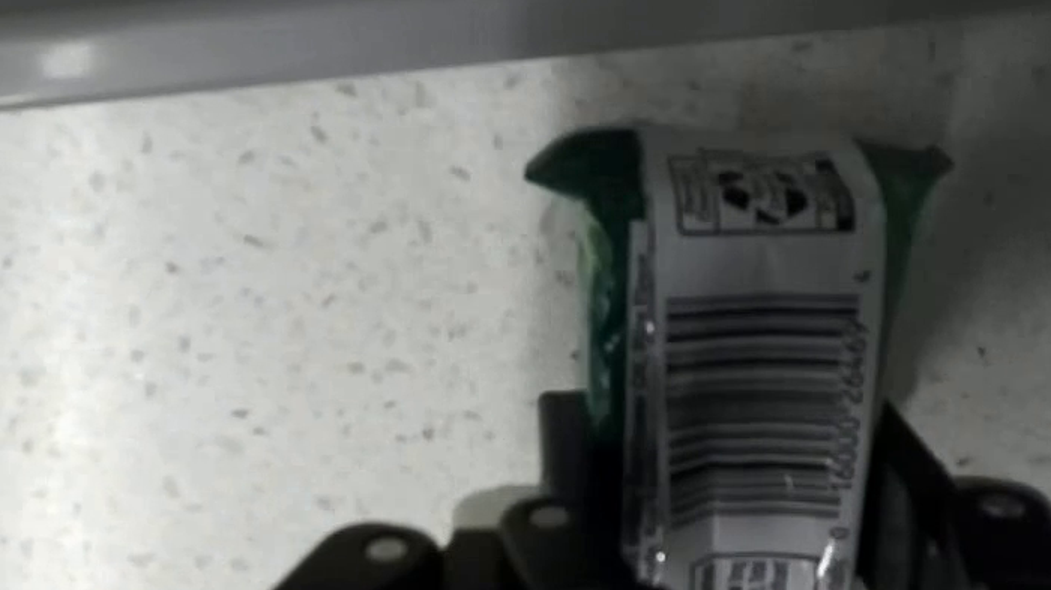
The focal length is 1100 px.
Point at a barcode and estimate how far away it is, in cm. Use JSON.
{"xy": [760, 352], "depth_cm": 14.2}
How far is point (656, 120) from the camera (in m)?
0.167
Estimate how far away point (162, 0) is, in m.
0.143
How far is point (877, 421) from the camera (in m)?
0.156
